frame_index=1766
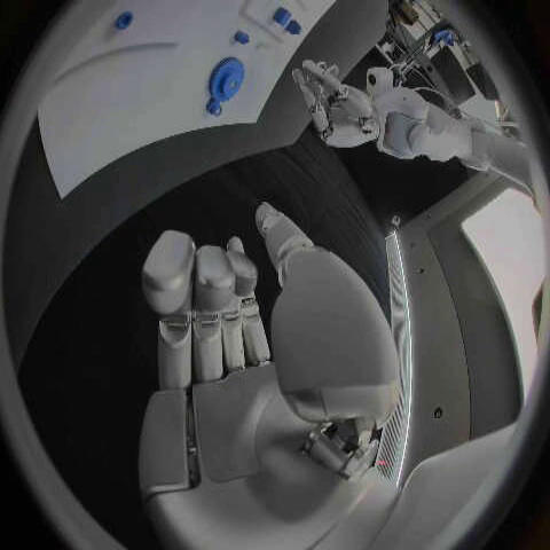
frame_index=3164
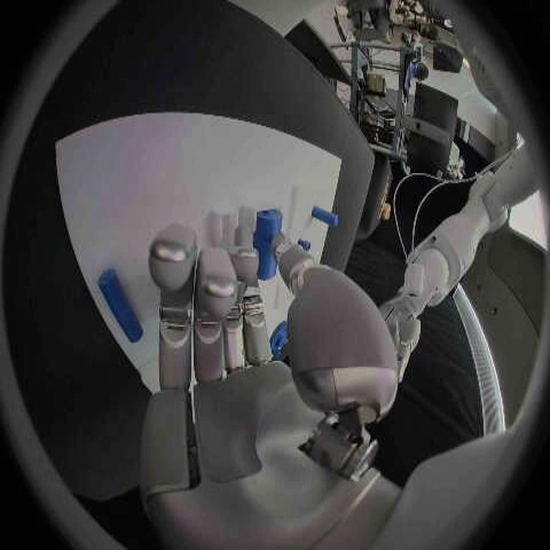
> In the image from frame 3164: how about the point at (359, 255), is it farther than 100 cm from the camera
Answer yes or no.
yes
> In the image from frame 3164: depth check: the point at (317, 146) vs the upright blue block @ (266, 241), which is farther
That's the point at (317, 146).
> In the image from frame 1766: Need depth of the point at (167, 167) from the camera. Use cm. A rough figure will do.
Somewhere near 21 cm.
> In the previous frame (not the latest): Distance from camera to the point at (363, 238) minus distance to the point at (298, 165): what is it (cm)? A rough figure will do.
The point at (363, 238) sits 33 cm further back.
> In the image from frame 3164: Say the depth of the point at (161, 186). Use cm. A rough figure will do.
The camera is 8 cm from the point at (161, 186).
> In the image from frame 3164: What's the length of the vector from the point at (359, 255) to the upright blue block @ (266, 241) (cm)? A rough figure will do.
Best guess: 214 cm.
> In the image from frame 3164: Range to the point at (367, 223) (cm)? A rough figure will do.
The point at (367, 223) sits about 114 cm away.
